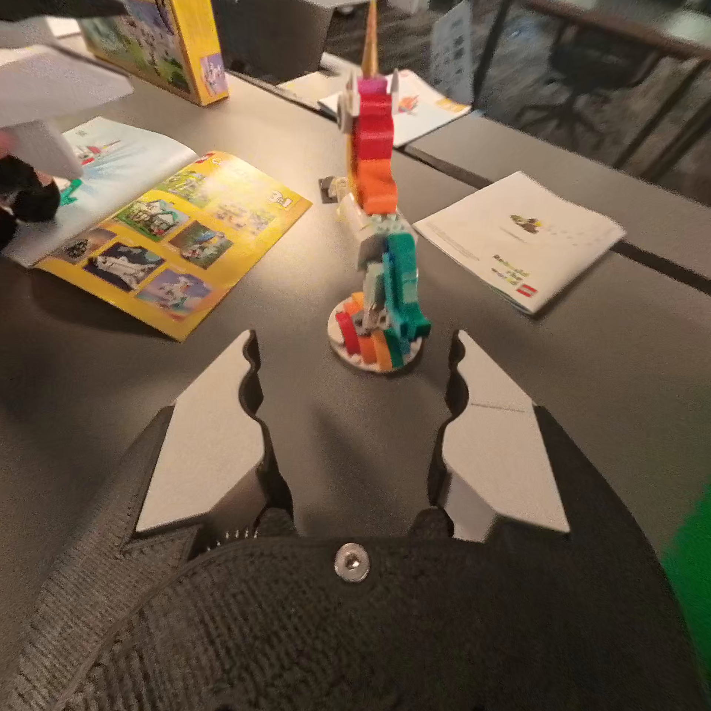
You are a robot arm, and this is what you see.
Measured in 3D, the distance from the spot at pixel x=144, y=541 to the yellow lego box at x=165, y=46 is 18 inches.
Measured in 3D, the distance from the white booklet at x=519, y=238 to the lego unicorn at x=375, y=162 is 7 inches.
Measured in 3D, the distance from the spot at pixel x=342, y=340 to the open yellow booklet at x=173, y=238 is 6 inches.
Measured in 3D, the distance from the spot at pixel x=331, y=109 to the spot at pixel x=280, y=299 is 12 inches.
Measured in 3D, the distance from the spot at pixel x=627, y=270 to the spot at pixel x=209, y=334 is 14 inches.
The open yellow booklet at x=173, y=238 has a depth from the camera of 8 inches.
Of the lego unicorn at x=375, y=162 and the white booklet at x=519, y=238, the camera is closer to the lego unicorn.
